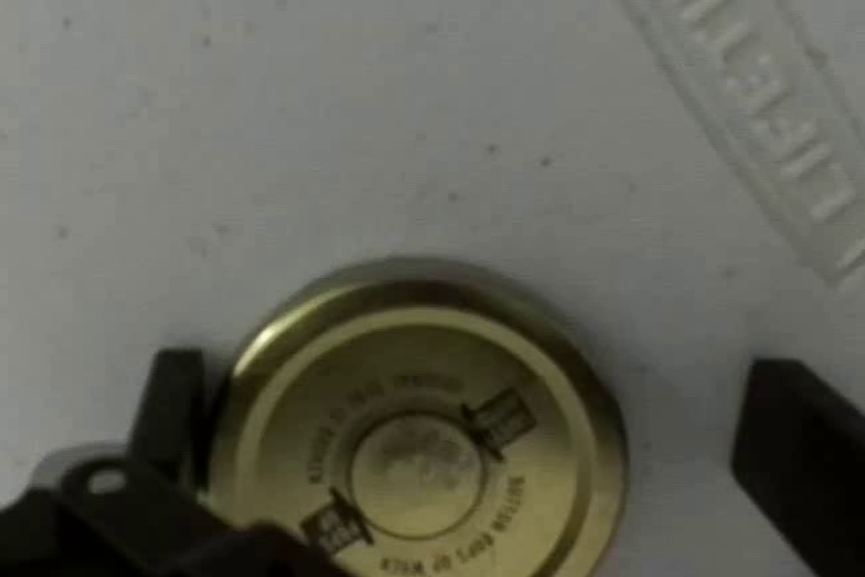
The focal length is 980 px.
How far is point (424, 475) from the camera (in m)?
0.16
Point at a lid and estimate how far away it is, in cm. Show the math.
Position in the image: (417, 475)
Endpoints: (232, 390), (626, 495)
Size in the image = √((626 − 232)² + (495 − 390)²) = 408 px
Actual size ≈ 6.6 cm
Distance from the camera = focal length × actual size / size in the image = 980 × 6.6 / 408 = 15.9 cm
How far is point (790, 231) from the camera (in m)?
0.15
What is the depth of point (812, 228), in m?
0.15
